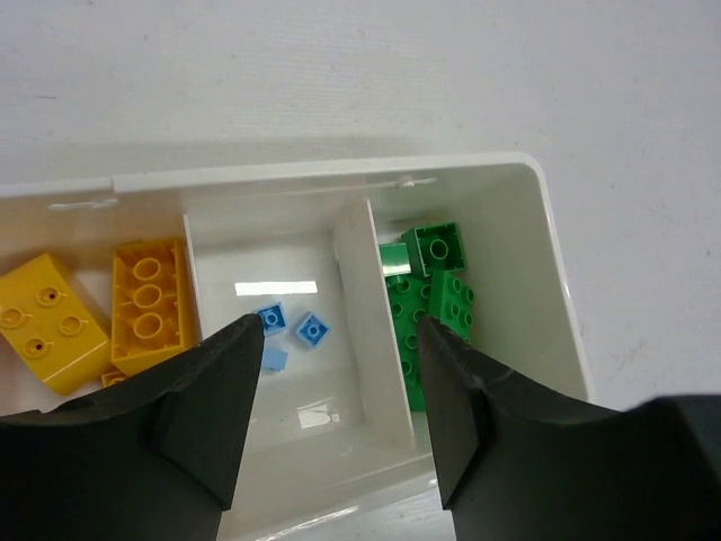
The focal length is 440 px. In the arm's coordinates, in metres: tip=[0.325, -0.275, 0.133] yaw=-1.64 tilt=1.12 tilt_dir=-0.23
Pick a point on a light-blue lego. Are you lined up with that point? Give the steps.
Light-blue lego: at (274, 360)
Going straight down, the gripper lands at: (286, 343)
Error right in the picture ≈ -0.008 m
Error up in the picture ≈ -0.010 m
Picture right, in the arm's axes = (cos(yaw), sin(yaw)) = (cos(-1.64), sin(-1.64)) = (-0.069, -0.998)
Picture up, in the arm's axes = (-sin(yaw), cos(yaw)) = (0.998, -0.069)
Move = error right · picture right + error up · picture up = -0.008 · (-0.069, -0.998) + (-0.010) · (0.998, -0.069) = (-0.009, 0.009) m
Goal = tip + move = (0.325, -0.275) + (-0.009, 0.009) = (0.316, -0.266) m
Distance to move = √((-0.009)² + 0.009²) = 0.013 m
Lined up (within 0.02 m)? 0.013 < 0.02, so yes
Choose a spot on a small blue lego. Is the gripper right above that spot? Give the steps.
Small blue lego: at (311, 329)
Going straight down, the gripper lands at: (286, 343)
Error right in the picture ≈ 0.014 m
Error up in the picture ≈ 0.009 m
Picture right, in the arm's axes = (cos(yaw), sin(yaw)) = (cos(-1.64), sin(-1.64)) = (-0.069, -0.998)
Picture up, in the arm's axes = (-sin(yaw), cos(yaw)) = (0.998, -0.069)
Move = error right · picture right + error up · picture up = 0.014 · (-0.069, -0.998) + 0.009 · (0.998, -0.069) = (0.008, -0.015) m
Goal = tip + move = (0.325, -0.275) + (0.008, -0.015) = (0.333, -0.290) m
Distance to move = √(0.008² + (-0.015)²) = 0.017 m
Lined up (within 0.02 m)? 0.017 < 0.02, so yes
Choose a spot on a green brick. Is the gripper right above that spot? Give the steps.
Green brick: at (452, 298)
Going straight down, the gripper lands at: (286, 343)
Error right in the picture ≈ 0.093 m
Error up in the picture ≈ 0.028 m
Picture right, in the arm's axes = (cos(yaw), sin(yaw)) = (cos(-1.64), sin(-1.64)) = (-0.069, -0.998)
Picture up, in the arm's axes = (-sin(yaw), cos(yaw)) = (0.998, -0.069)
Move = error right · picture right + error up · picture up = 0.093 · (-0.069, -0.998) + 0.028 · (0.998, -0.069) = (0.022, -0.095) m
Goal = tip + move = (0.325, -0.275) + (0.022, -0.095) = (0.347, -0.370) m
Distance to move = √(0.022² + (-0.095)²) = 0.098 m
Lined up (within 0.02 m)? 0.098 ≥ 0.02, so no
